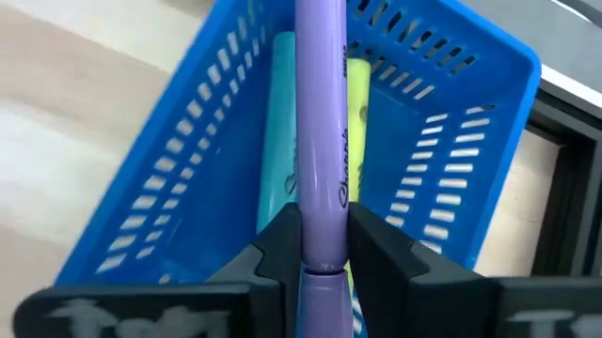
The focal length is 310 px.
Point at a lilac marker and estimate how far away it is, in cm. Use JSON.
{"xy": [321, 23], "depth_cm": 9.2}
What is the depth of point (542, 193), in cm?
18.3
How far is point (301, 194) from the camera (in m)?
0.094
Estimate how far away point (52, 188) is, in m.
0.139
